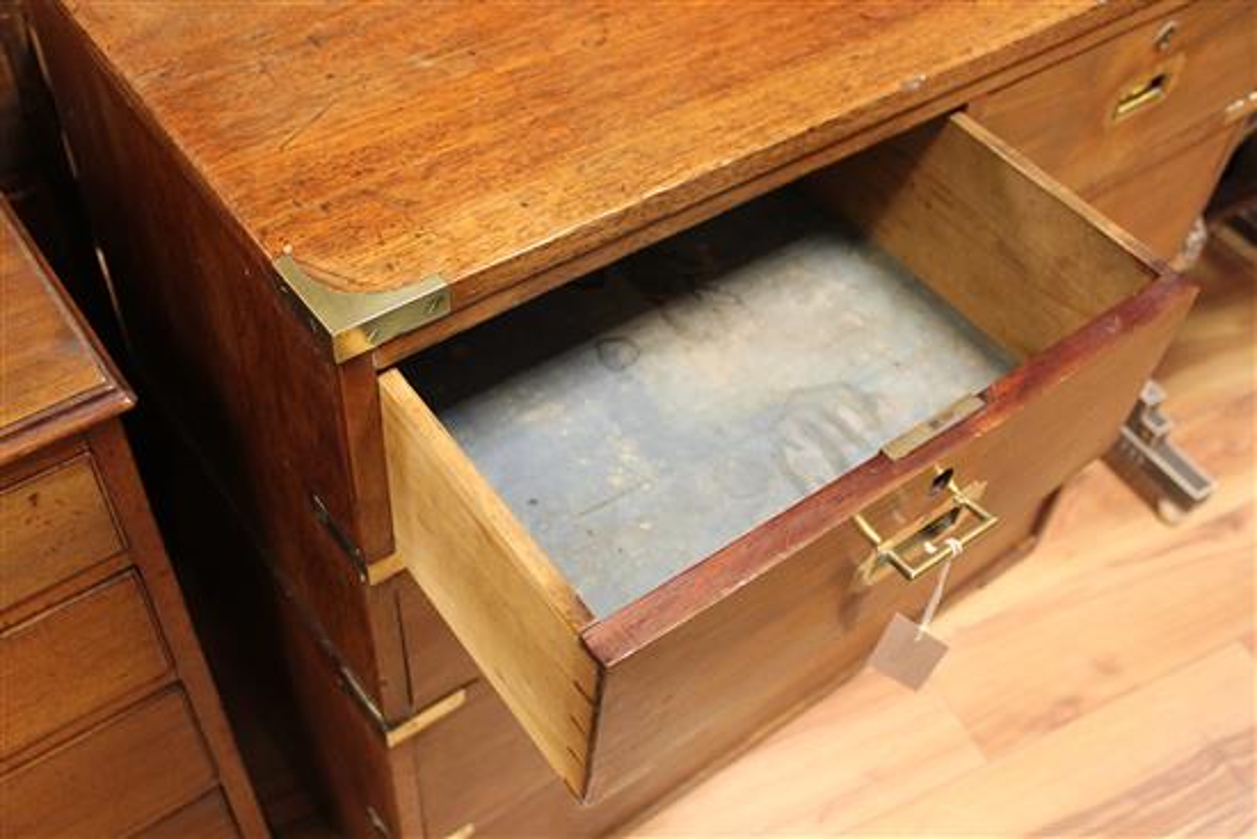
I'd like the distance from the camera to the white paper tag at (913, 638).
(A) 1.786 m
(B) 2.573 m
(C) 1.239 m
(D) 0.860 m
C
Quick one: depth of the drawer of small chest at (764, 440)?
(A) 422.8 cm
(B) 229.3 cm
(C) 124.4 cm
C
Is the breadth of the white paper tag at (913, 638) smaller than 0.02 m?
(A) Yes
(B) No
B
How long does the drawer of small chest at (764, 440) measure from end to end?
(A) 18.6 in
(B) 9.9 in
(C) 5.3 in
A
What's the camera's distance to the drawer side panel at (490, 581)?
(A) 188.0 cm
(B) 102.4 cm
B
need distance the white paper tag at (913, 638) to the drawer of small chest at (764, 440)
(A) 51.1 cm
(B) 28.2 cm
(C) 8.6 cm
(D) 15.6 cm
D
